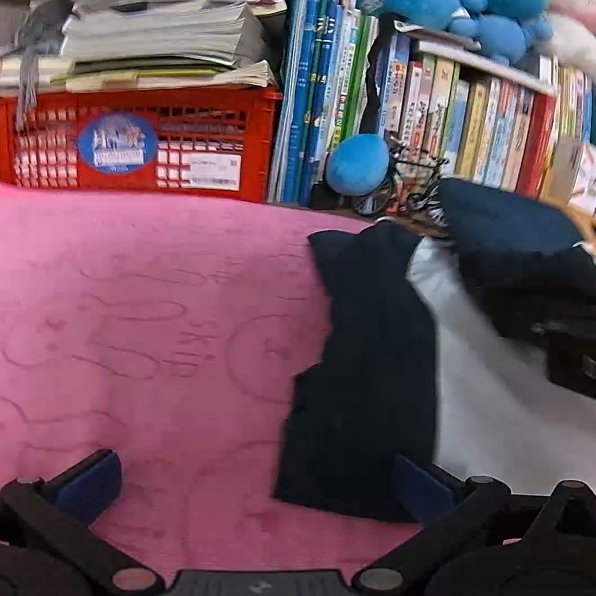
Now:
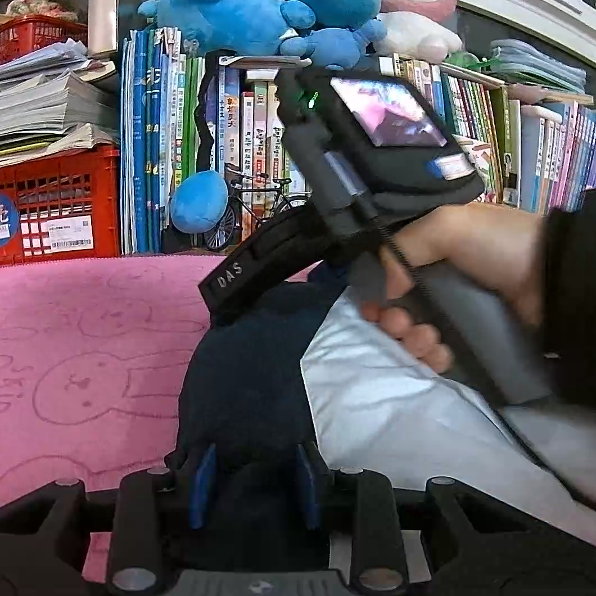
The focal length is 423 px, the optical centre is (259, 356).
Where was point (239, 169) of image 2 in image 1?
[398, 138]
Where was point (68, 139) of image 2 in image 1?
[240, 72]
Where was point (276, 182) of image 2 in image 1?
[434, 160]
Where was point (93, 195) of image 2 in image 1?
[247, 135]
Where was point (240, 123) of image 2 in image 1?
[406, 92]
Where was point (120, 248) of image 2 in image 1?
[266, 195]
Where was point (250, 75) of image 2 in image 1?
[421, 46]
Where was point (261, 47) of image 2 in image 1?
[433, 20]
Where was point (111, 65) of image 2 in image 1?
[282, 4]
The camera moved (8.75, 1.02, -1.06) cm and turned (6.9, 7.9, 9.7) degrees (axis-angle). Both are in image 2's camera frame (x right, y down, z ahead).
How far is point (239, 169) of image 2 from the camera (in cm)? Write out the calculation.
Same point in image 1: (398, 138)
Lens distortion: too large to triangulate
Depth: about 50.3 cm
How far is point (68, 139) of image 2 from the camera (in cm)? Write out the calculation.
Same point in image 1: (240, 72)
Lens distortion: too large to triangulate
Depth: about 34.9 cm
